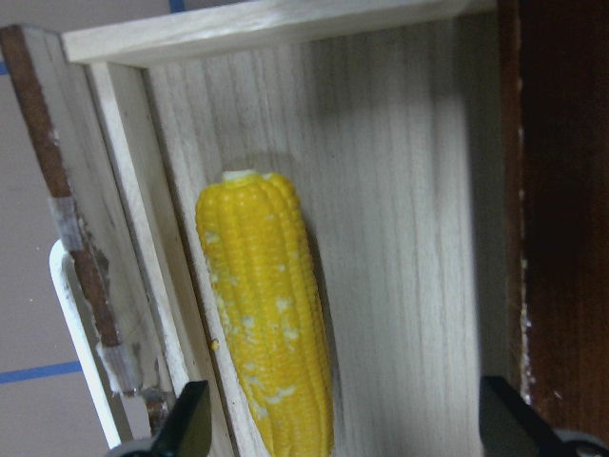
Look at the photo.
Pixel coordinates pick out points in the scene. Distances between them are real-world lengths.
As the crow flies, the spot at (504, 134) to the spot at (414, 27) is 9 cm.
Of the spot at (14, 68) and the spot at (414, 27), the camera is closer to the spot at (14, 68).
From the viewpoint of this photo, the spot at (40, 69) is 14 cm away.
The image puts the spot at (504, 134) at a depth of 14 cm.
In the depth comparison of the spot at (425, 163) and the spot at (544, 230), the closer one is the spot at (544, 230).
